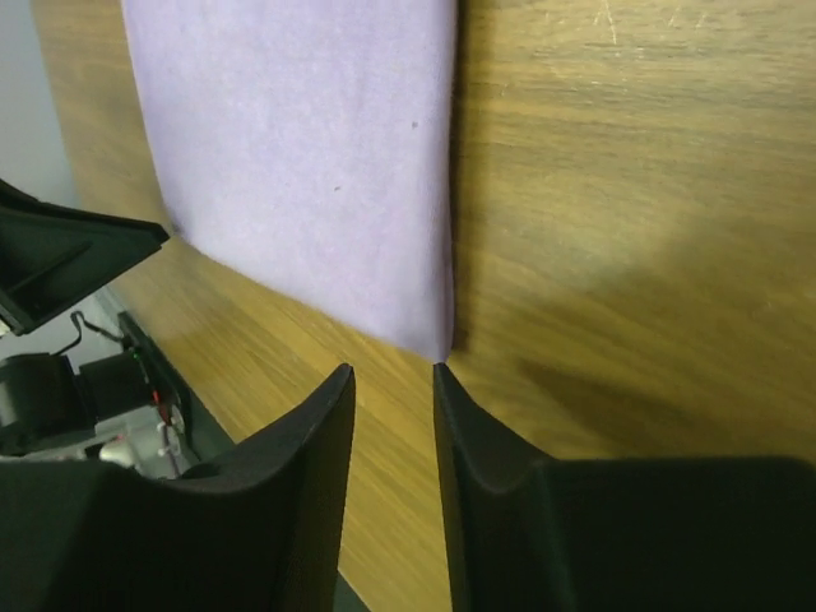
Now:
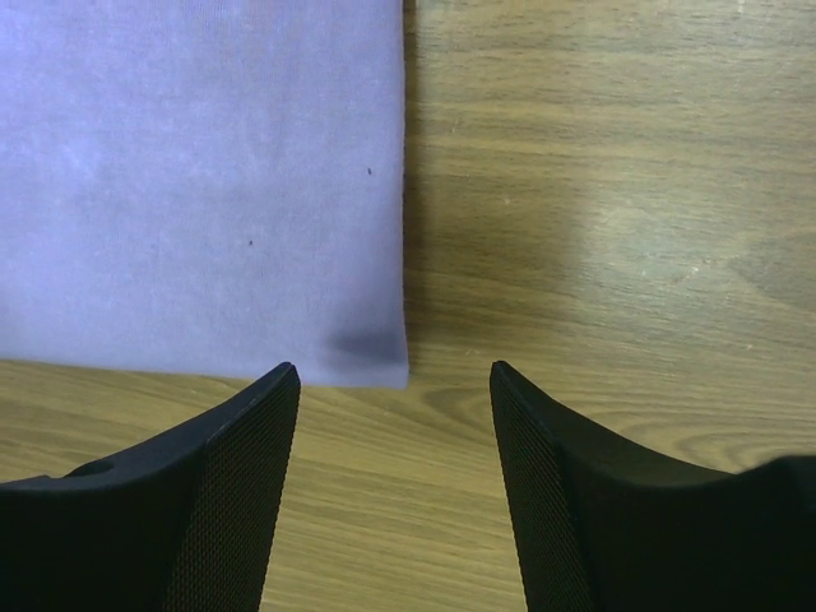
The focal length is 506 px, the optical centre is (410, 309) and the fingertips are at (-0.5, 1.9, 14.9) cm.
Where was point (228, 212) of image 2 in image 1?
[327, 160]
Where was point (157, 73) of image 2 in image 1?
[295, 40]
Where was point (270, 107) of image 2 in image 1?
[356, 65]
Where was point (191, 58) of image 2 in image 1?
[313, 24]
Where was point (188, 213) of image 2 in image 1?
[306, 159]
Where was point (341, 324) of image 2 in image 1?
[391, 279]
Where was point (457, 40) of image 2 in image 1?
out of view
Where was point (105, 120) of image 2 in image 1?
[271, 81]
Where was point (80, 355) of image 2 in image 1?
[249, 269]
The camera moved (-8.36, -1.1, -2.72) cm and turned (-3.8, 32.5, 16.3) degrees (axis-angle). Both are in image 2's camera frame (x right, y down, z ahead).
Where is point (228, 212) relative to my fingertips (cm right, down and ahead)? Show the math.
Match in image 1: (327, 160)
Lens distortion: small
Without the rotation = (327, 160) rotated by (3.8, -32.5, -16.3) degrees = (-116, 154)
Disparity in x = -116 − 228 = -344 px
Pixels from centre = -116 − 410 = -526 px
Depth = (focal length × move right − pixels from centre × move ahead) / disparity = (506 × (-8.36) − (-526) × (-2.72)) / (-344) = (-4230.16 − 1430.72) / (-344) = -5660.88 / (-344) = 16.5 cm
Right of the camera = (x − centre x) × depth / focal length = (228 − 410) × 16.5 / 506 = -5.9 cm
Down from the camera = (y − centre y) × depth / focal length = (212 − 309) × 16.5 / 506 = -3.2 cm
Offset = (right, down, depth) − fingertips = (-5.9, -3.2, 16.5) − (-0.5, 1.9, 14.9) = (-5.4, -5.1, 1.6) cm
Would closing now pinch that exact spot? no
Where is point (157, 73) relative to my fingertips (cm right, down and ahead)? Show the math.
Match in image 1: (295, 40)
Lens distortion: small
Without the rotation = (295, 40) rotated by (3.8, -32.5, -16.3) degrees = (-254, -25)
Disparity in x = -254 − 157 = -411 px
Pixels from centre = -254 − 410 = -664 px
Depth = (focal length × move right − pixels from centre × move ahead) / disparity = (506 × (-8.36) − (-664) × (-2.72)) / (-411) = (-4230.16 − 1806.08) / (-411) = -6036.24 / (-411) = 14.7 cm
Right of the camera ≈ -7.5 cm
Down from the camera ≈ -7.0 cm
Offset = (right, down, depth) − fingertips = (-7.5, -7.0, 14.7) − (-0.5, 1.9, 14.9) = (-7.0, -8.9, -0.2) cm
Would closing now pinch that exact spot? no
